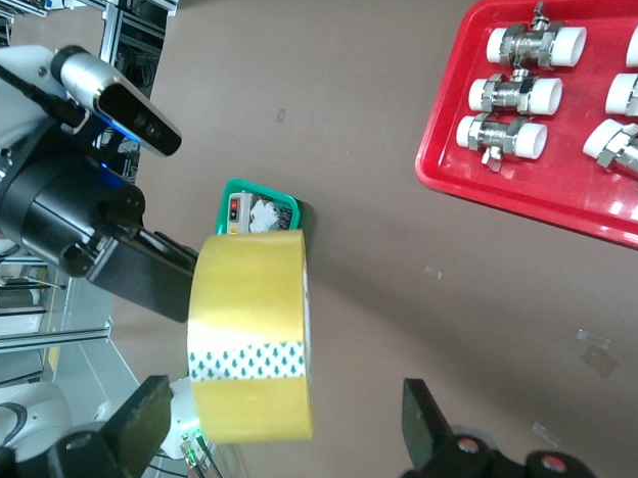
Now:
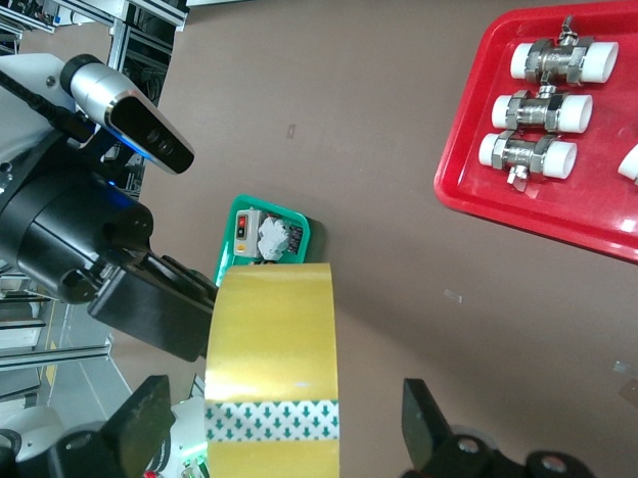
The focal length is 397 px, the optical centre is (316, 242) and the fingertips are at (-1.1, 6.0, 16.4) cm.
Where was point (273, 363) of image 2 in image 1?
[247, 312]
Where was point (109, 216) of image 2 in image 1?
[103, 194]
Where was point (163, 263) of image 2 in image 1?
[154, 236]
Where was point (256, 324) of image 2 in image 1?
[228, 282]
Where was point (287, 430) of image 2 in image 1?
[260, 369]
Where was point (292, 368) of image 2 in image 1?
[264, 316]
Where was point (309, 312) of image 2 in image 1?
[279, 269]
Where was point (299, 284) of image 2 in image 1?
[270, 247]
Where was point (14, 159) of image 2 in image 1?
[13, 145]
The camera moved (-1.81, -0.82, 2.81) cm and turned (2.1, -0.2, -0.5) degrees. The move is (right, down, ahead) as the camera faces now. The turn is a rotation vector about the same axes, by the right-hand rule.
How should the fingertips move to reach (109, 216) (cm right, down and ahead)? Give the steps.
Same point in image 1: (103, 194)
Lens distortion: small
Corrected for the turn = (103, 194) rotated by (-2.1, 0.2, 0.5) degrees = (106, 207)
Parallax in y = 207 − 216 = -9 px, too small to triangulate
Depth by eye ≈ 27.4 cm
Right of the camera ≈ -14.4 cm
Down from the camera ≈ -1.9 cm
From the fingertips = (right, down, depth) − fingertips = (-14.4, -1.9, 27.4) − (-1.1, 6.0, 16.4) = (-13.3, -7.9, 11.0) cm
Would the fingertips close on that exact spot? no
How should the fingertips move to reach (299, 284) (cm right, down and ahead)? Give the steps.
Same point in image 1: (270, 247)
Lens distortion: small
Corrected for the turn = (270, 247) rotated by (-2.1, 0.2, 0.5) degrees = (271, 261)
Parallax in x = 271 − 299 = -28 px
Pixels from centre = 271 − 316 = -45 px
Depth = (focal length × move right − pixels from centre × move ahead) ÷ parallax = (397 × (-1.81) − (-45) × 2.81) ÷ (-28) = (-718.57 − (-126.45)) ÷ (-28) = -592.12 ÷ (-28) = 21.1 cm
Right of the camera = (x − centre x) × depth ÷ focal length = (299 − 316) × 21.1 ÷ 397 = -0.9 cm
Down from the camera = (y − centre y) × depth ÷ focal length = (284 − 242) × 21.1 ÷ 397 = 2.2 cm
From the fingertips = (right, down, depth) − fingertips = (-0.9, 2.2, 21.1) − (-1.1, 6.0, 16.4) = (0.2, -3.8, 4.7) cm
Would the fingertips close on that exact spot? no
